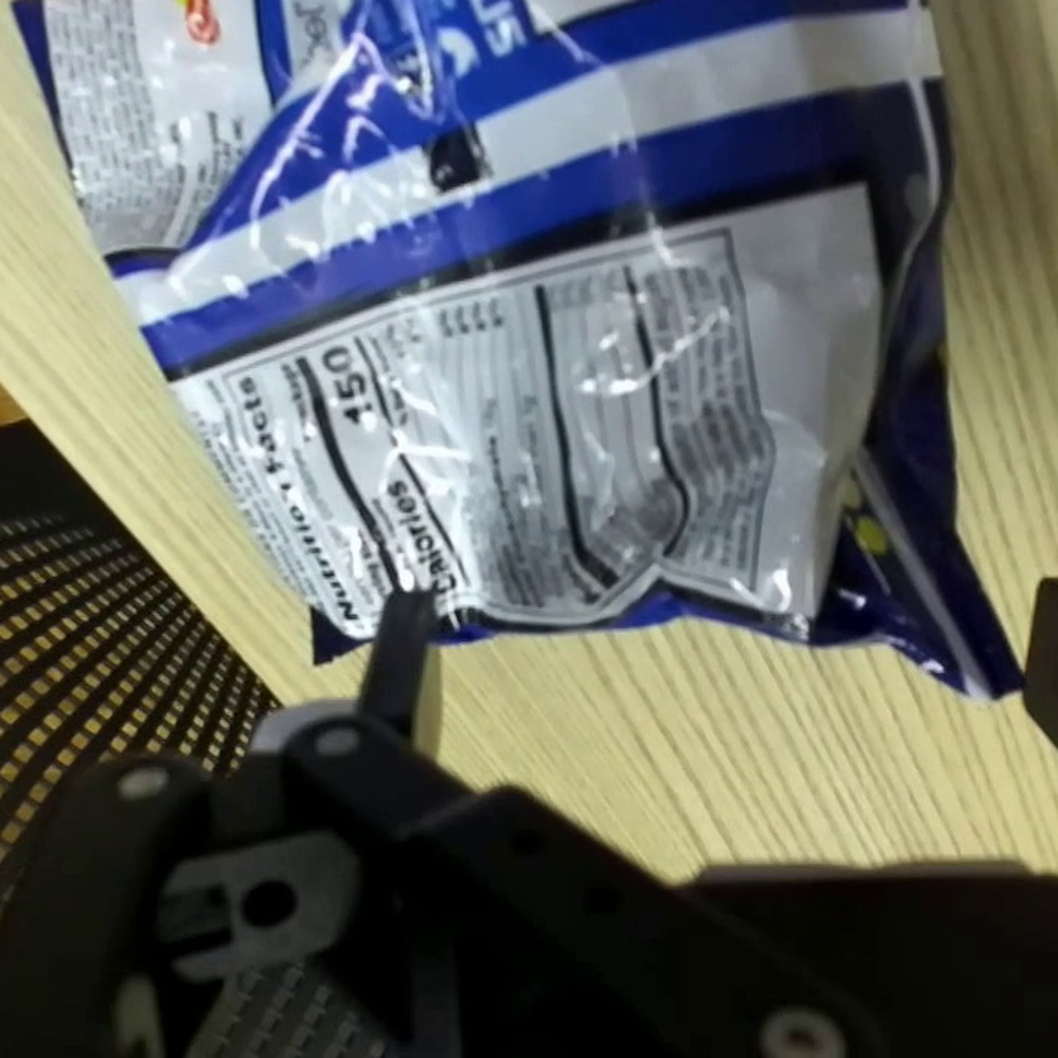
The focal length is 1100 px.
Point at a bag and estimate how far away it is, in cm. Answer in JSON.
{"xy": [541, 316], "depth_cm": 13.9}
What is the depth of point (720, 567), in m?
0.137
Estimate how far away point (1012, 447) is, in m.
0.190
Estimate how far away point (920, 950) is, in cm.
8.5
